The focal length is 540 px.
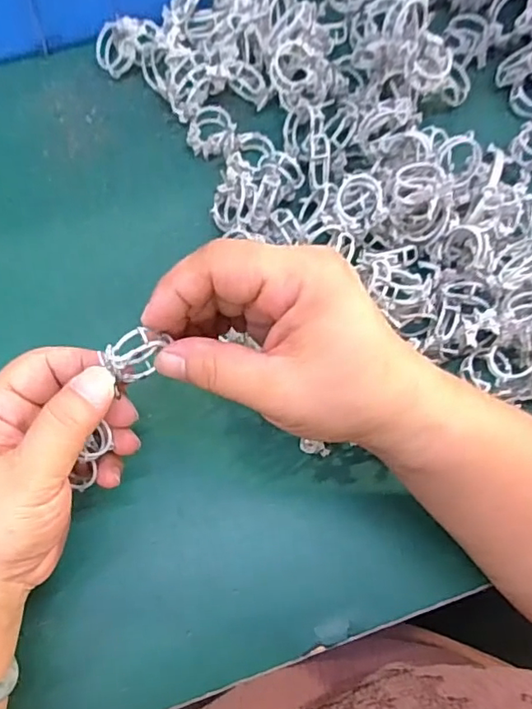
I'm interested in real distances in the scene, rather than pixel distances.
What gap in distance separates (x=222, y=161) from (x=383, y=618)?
0.937ft

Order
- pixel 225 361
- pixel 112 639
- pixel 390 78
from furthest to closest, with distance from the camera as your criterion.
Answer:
1. pixel 390 78
2. pixel 112 639
3. pixel 225 361

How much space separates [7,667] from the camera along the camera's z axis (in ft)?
0.690

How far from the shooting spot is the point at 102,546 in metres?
0.274

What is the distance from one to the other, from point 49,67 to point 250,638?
1.239 ft

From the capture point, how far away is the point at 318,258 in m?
0.219

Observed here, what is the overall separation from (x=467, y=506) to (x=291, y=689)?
0.124 m

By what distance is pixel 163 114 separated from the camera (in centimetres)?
39.0

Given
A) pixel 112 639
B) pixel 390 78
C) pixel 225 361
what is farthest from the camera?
pixel 390 78

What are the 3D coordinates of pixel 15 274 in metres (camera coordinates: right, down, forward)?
(-0.157, -0.043, 0.342)

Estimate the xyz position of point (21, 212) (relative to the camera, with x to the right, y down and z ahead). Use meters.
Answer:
(-0.157, -0.081, 0.361)

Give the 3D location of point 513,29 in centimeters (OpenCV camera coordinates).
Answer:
(13.6, -17.3, 41.6)

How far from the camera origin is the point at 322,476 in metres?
0.307

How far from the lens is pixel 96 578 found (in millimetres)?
267

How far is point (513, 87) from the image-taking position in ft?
1.362

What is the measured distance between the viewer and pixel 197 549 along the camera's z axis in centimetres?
28.0

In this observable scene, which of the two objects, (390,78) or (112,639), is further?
(390,78)

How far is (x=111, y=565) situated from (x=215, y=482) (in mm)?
74

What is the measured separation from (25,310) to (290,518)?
0.664 feet

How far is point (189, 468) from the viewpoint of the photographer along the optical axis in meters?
0.299

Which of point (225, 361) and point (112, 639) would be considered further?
point (112, 639)

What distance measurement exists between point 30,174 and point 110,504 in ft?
0.718
